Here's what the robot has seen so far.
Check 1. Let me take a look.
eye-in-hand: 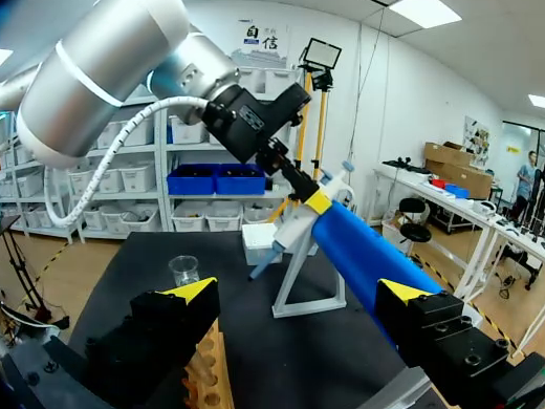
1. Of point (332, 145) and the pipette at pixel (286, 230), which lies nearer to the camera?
the pipette at pixel (286, 230)
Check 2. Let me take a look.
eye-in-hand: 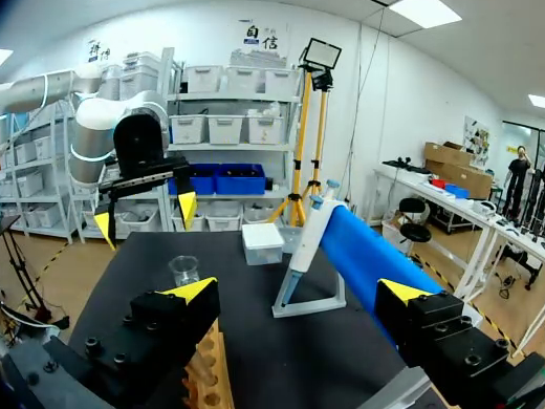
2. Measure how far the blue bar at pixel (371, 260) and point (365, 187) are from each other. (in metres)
2.75m
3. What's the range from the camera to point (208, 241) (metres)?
0.71m
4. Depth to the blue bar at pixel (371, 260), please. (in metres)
0.21m
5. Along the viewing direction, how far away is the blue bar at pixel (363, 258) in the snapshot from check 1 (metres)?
0.22m
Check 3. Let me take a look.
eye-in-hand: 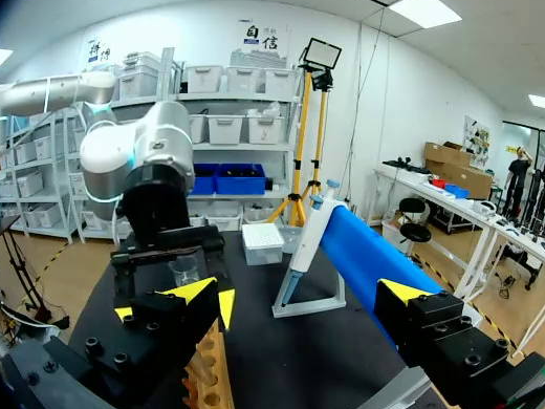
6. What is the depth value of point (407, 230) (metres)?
1.72m
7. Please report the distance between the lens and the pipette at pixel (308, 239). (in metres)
0.31m
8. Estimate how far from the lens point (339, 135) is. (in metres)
2.40m
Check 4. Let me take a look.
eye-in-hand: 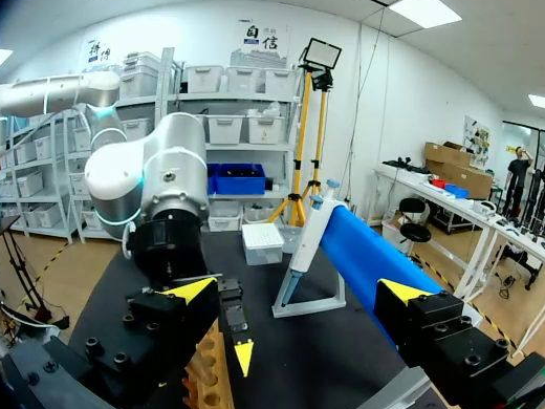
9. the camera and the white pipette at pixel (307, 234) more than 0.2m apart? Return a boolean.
true
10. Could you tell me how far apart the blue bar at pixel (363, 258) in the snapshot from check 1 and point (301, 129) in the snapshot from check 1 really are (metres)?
1.60m
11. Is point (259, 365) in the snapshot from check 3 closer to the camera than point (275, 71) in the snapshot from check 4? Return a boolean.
true
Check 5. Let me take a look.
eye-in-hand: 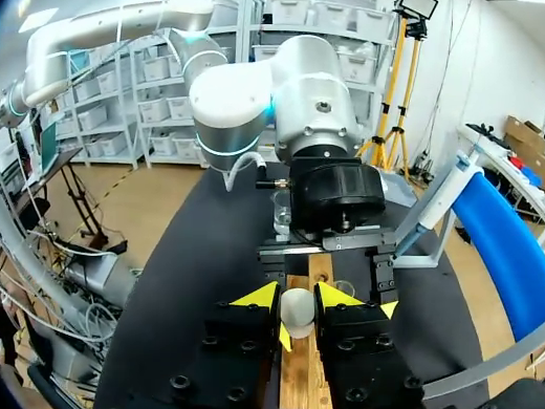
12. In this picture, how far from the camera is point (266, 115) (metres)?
0.27m
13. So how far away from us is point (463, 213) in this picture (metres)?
0.21m
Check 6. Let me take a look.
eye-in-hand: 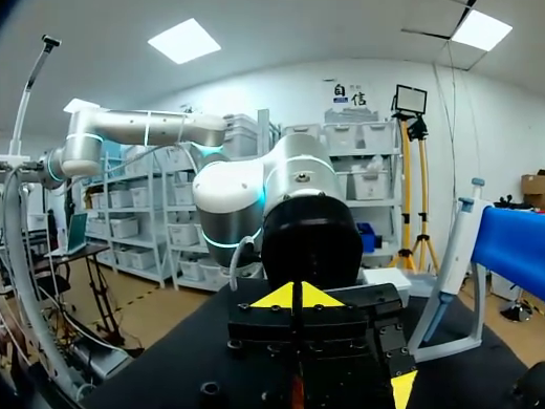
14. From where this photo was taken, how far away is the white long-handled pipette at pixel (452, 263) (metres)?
0.19m
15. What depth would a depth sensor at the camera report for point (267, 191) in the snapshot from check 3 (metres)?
1.96m
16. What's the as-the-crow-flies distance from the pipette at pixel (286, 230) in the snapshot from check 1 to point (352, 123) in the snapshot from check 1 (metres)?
2.46m
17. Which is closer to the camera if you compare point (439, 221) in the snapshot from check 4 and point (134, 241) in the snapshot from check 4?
point (134, 241) in the snapshot from check 4
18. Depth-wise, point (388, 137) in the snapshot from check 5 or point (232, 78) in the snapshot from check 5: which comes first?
point (232, 78) in the snapshot from check 5
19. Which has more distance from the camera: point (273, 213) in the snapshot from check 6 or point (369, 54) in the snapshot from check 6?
point (369, 54) in the snapshot from check 6
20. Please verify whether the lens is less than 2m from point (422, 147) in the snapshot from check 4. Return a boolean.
false
